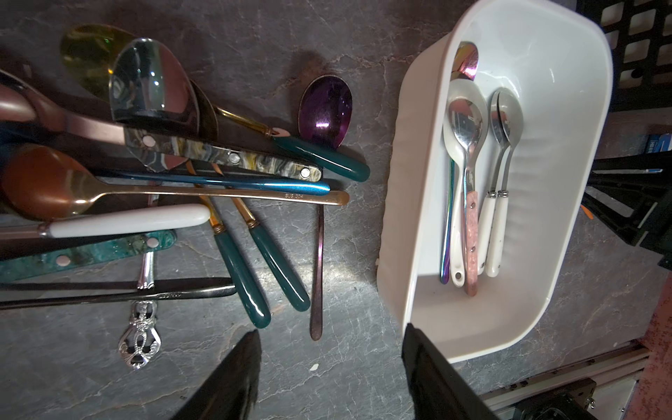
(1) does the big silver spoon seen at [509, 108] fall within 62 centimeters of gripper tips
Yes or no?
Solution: Yes
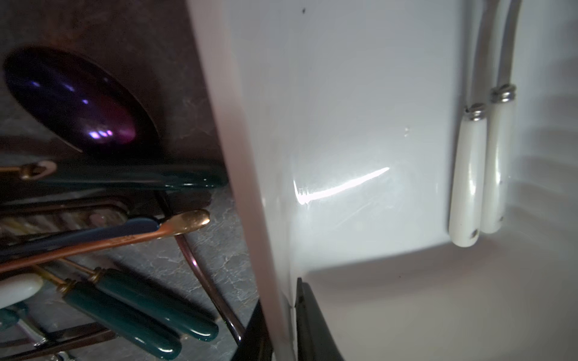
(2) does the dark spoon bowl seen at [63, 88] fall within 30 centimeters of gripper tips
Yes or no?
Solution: Yes
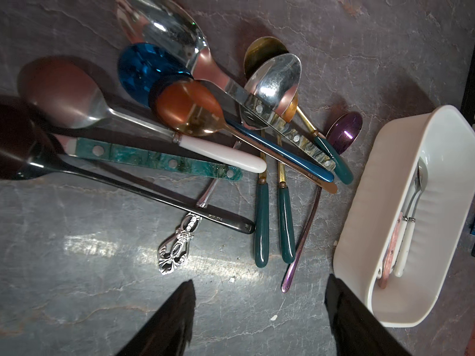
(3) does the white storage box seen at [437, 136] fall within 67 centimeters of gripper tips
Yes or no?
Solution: Yes
